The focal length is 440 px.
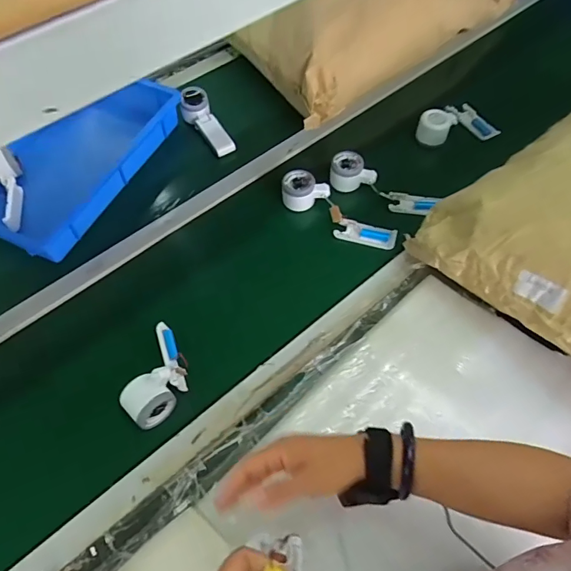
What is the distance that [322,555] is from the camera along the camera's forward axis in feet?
1.699

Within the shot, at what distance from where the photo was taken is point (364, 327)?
678 mm

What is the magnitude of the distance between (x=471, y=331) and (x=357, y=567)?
36.6 cm

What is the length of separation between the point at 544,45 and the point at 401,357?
2.208ft

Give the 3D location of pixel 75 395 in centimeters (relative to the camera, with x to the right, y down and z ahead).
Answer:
(-36.8, 19.3, 76.7)

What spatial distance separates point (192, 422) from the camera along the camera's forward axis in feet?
2.016

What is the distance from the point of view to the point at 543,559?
0.309m

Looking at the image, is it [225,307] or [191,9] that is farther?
[225,307]

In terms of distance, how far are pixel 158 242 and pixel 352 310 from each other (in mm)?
380

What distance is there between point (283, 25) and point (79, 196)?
20.14 inches

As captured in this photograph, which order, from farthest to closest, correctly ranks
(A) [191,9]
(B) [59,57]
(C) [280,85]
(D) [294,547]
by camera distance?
(C) [280,85] → (D) [294,547] → (A) [191,9] → (B) [59,57]

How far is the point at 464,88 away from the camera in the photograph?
99.5 centimetres

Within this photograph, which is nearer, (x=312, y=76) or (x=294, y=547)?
(x=294, y=547)

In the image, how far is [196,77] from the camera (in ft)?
3.460

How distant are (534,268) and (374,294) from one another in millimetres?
225

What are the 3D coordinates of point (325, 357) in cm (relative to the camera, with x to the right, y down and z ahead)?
(5.9, 10.7, 65.2)

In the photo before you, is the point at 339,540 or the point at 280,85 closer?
the point at 339,540

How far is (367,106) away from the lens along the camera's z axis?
0.939 m

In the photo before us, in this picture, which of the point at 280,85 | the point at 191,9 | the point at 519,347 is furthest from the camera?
the point at 280,85

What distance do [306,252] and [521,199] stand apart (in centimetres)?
33.2

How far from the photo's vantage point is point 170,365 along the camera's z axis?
623 millimetres

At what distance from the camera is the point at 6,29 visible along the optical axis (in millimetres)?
178

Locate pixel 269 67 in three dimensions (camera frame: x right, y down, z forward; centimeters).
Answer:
(-3.2, -45.2, 90.8)
